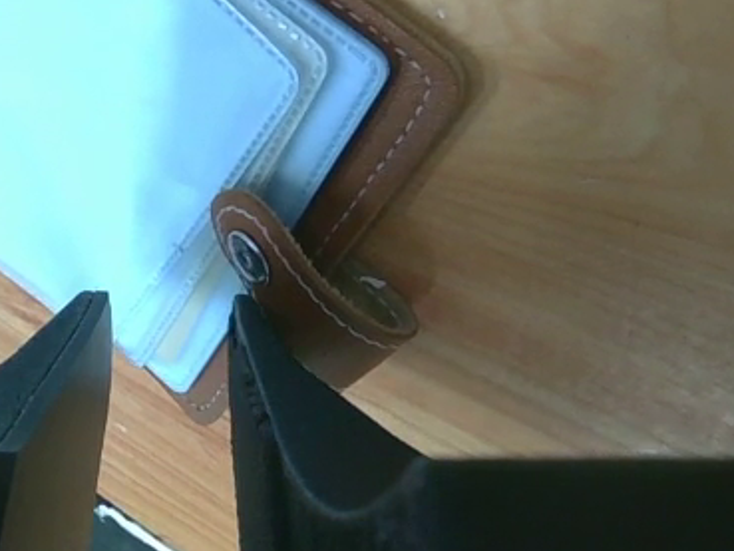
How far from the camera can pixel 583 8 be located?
0.104 meters

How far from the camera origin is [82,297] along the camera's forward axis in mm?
133

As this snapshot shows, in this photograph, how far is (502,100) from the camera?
11.6cm

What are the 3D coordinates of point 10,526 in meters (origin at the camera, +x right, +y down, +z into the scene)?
(-0.031, 0.022, 0.071)

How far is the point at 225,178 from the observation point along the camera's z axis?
13.1cm

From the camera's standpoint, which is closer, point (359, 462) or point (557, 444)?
point (359, 462)

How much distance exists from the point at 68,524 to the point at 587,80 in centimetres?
8.3

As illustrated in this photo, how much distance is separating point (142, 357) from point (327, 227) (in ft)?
0.197

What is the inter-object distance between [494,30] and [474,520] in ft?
0.286

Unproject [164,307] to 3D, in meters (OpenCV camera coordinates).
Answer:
(-0.038, 0.006, 0.158)

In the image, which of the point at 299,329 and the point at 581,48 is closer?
the point at 581,48

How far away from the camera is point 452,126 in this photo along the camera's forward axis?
0.121 meters

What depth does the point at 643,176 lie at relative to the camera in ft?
0.372

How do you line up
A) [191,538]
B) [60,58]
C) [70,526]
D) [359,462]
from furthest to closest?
[191,538] > [60,58] > [70,526] > [359,462]

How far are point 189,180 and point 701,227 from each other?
0.072 m

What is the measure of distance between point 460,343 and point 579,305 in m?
0.022

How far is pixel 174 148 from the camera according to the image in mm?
133

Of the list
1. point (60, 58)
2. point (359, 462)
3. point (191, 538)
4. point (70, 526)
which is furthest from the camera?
point (191, 538)

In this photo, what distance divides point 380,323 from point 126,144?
51 millimetres

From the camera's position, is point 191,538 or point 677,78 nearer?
point 677,78

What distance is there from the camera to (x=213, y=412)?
18.1cm

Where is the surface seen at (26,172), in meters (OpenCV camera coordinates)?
(-0.065, -0.019, 0.154)

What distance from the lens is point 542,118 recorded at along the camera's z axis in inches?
4.51
